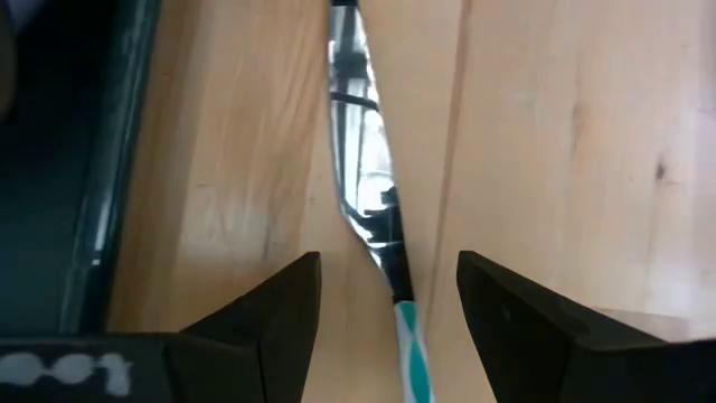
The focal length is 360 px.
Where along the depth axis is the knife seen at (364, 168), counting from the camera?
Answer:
12.0 cm
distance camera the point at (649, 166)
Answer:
13.0 cm
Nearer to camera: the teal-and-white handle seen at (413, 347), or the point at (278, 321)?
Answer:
The point at (278, 321)
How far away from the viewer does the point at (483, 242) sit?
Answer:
12.3 cm
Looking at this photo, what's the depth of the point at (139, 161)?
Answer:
11.5 cm
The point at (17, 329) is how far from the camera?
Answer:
10.6 cm
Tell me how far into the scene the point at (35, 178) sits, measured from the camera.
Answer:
10.8 cm
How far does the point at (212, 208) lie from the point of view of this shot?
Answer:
11.7 cm
